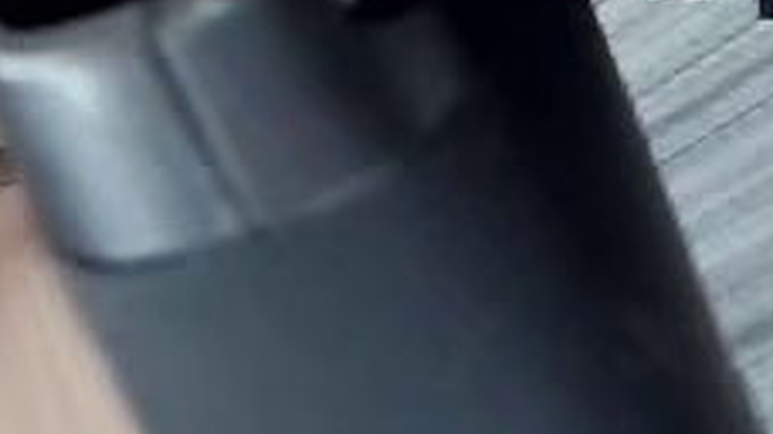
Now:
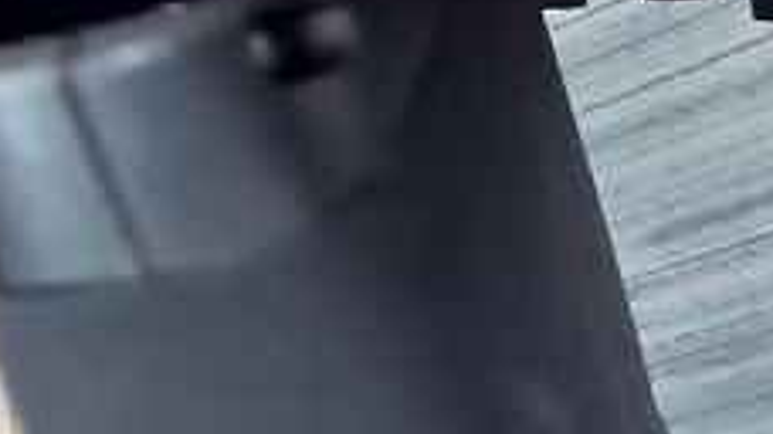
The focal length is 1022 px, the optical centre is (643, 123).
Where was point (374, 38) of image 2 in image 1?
on the gripper
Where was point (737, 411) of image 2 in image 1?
hidden
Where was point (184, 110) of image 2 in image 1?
moved
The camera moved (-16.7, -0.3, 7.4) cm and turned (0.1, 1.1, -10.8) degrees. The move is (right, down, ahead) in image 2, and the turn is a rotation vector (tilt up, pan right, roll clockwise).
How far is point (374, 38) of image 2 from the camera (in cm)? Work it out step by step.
In image 1: it moves with the camera, so can't triangulate
Depth ≈ 5.3 cm
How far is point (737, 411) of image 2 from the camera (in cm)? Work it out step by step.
In image 1: hidden, so can't triangulate
Depth ≈ 62.1 cm
